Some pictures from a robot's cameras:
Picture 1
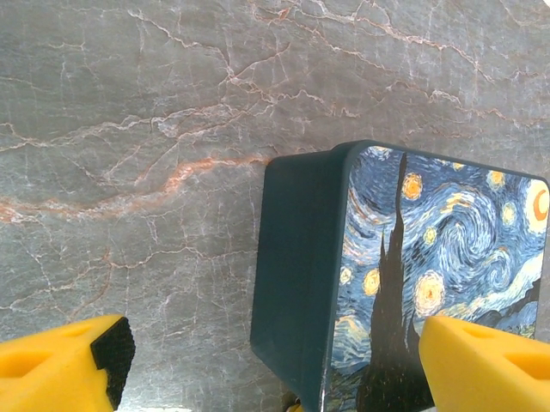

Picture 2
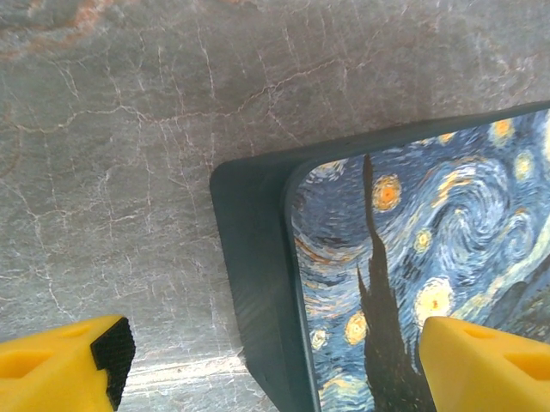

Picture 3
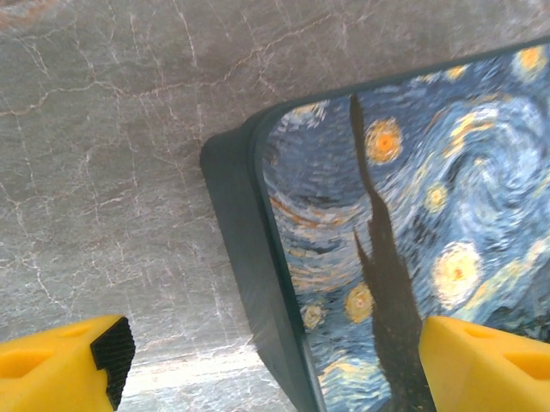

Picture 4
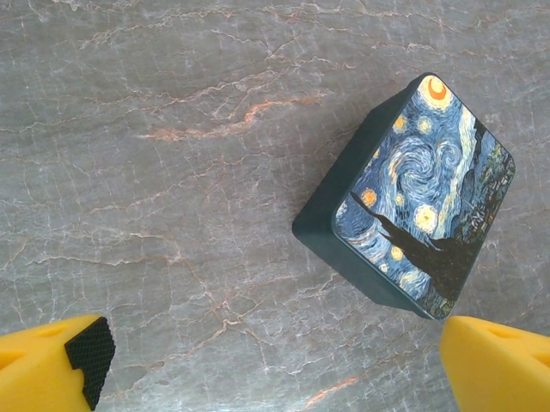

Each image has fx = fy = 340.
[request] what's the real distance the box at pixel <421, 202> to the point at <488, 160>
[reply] 8.9 centimetres.
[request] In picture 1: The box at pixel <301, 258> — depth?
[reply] 15.9 centimetres.
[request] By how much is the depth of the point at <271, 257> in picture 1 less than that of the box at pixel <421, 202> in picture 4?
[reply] 7.9 centimetres.
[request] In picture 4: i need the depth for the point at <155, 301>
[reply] 26.1 centimetres.
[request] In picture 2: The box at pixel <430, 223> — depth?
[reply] 12.5 centimetres.
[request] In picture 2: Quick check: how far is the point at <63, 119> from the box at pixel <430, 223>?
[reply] 14.6 centimetres.
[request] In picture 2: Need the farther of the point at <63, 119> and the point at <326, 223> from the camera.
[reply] The point at <63, 119>.
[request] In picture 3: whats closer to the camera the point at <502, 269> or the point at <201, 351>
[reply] The point at <502, 269>.
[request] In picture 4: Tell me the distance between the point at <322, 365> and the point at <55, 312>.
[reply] 21.9 centimetres.
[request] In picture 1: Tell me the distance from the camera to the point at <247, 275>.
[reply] 20.1 centimetres.
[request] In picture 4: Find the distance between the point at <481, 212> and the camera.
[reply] 28.6 centimetres.
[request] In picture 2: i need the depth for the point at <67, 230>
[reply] 13.6 centimetres.
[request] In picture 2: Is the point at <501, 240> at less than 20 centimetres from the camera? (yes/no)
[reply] Yes.
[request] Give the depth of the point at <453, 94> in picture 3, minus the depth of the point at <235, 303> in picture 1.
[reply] -9.4 centimetres.
